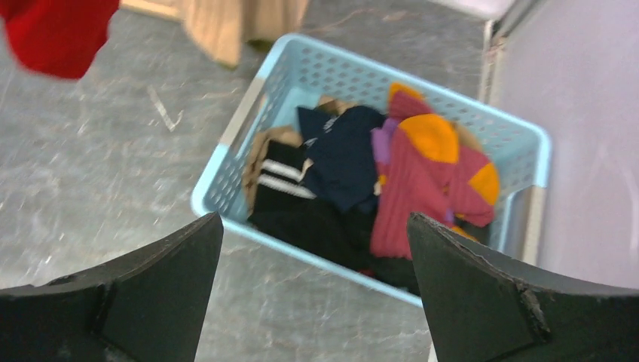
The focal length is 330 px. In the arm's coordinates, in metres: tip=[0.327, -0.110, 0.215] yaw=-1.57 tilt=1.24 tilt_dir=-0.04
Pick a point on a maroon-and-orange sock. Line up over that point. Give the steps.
Maroon-and-orange sock: at (422, 173)
Spot straight below the gripper: (299, 254)
Offset right in the picture: about 0.120 m
Offset up in the picture: about 0.082 m
Picture right, in the arm's axes = (cos(yaw), sin(yaw)) = (cos(-1.57), sin(-1.57)) = (0.001, -1.000)
Picture up, in the arm's axes = (-sin(yaw), cos(yaw)) = (1.000, 0.001)
Move = offset right * picture right + offset up * picture up = 0.120 * (0.001, -1.000) + 0.082 * (1.000, 0.001) = (0.082, -0.120) m
New position = tip + move = (0.327, -0.110) + (0.082, -0.120) = (0.409, -0.230) m
Length of the move = sqrt(0.082^2 + (-0.120)^2) = 0.145 m
Lined up to begin with (within 0.02 m)? 0.145 >= 0.02, so no
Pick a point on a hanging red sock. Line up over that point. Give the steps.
Hanging red sock: at (56, 34)
Spot straight below the gripper: (299, 254)
Offset right in the picture: about -0.139 m
Offset up in the picture: about 0.098 m
Picture right, in the arm's axes = (cos(yaw), sin(yaw)) = (cos(-1.57), sin(-1.57)) = (0.001, -1.000)
Picture up, in the arm's axes = (-sin(yaw), cos(yaw)) = (1.000, 0.001)
Move = offset right * picture right + offset up * picture up = -0.139 * (0.001, -1.000) + 0.098 * (1.000, 0.001) = (0.098, 0.139) m
New position = tip + move = (0.327, -0.110) + (0.098, 0.139) = (0.425, 0.029) m
Length of the move = sqrt(0.098^2 + 0.139^2) = 0.170 m
Lined up to begin with (within 0.02 m)? 0.170 >= 0.02, so no
